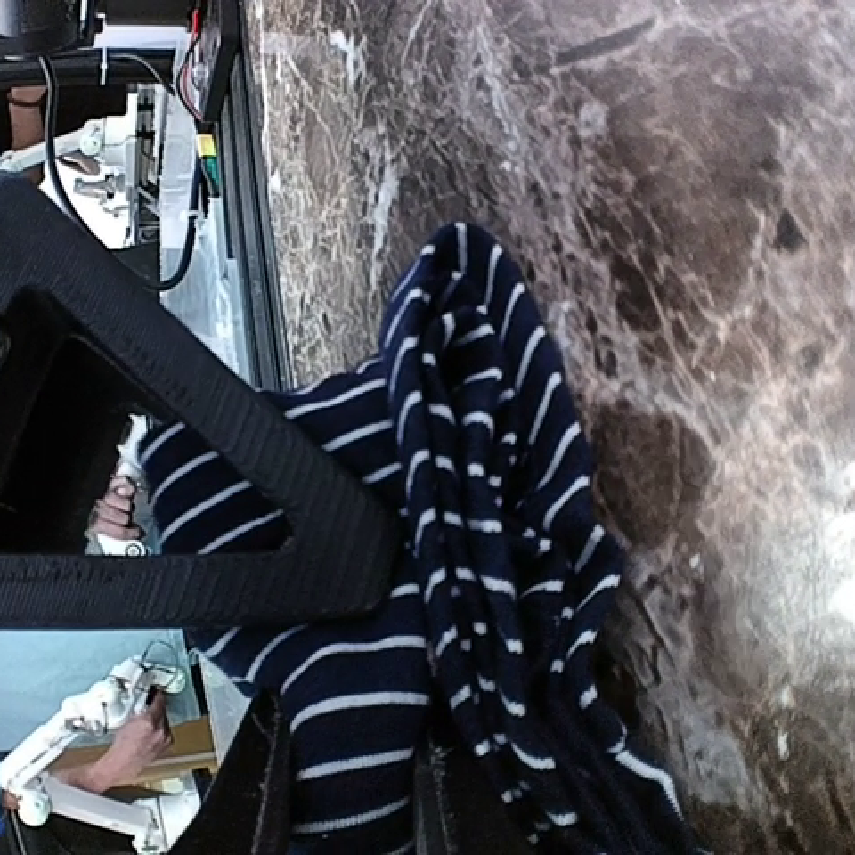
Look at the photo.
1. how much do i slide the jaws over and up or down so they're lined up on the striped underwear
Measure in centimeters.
1.4 centimeters right and 5.3 centimeters up in the gripper frame.
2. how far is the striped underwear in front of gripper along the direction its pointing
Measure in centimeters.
1.0 centimeters from the fingertips.
